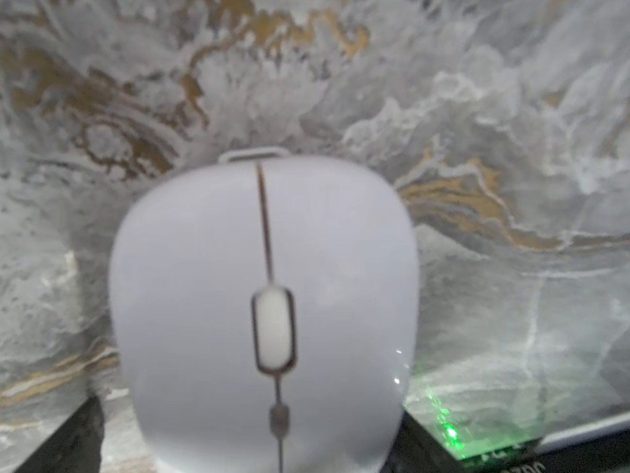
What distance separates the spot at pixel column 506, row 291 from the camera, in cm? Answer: 10 cm.
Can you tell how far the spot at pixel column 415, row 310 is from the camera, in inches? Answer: 3 in.
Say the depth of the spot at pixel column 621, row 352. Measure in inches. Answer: 5 in.
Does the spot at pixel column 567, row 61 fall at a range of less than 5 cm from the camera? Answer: No.
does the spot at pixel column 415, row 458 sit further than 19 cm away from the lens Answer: No.
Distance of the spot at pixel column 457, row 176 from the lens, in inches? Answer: 3 in.
